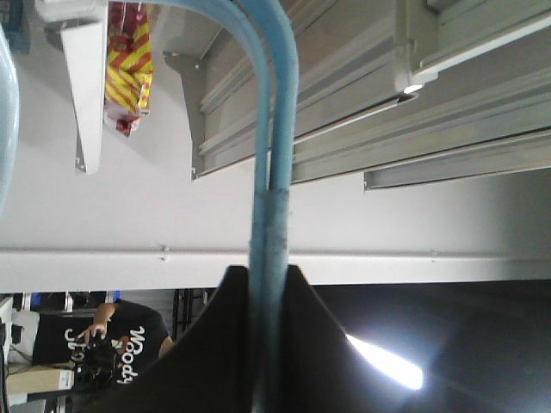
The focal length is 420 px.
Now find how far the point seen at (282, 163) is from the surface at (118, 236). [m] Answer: 1.25
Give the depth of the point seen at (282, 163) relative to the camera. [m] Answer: 0.11
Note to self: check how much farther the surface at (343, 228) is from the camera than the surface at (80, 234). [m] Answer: 0.49
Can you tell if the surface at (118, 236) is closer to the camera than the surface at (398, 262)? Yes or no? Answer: yes
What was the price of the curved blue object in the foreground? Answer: The photo cannot show its price.
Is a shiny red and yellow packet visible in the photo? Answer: Yes, it is visible.
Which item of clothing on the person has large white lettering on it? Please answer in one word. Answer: Shirt
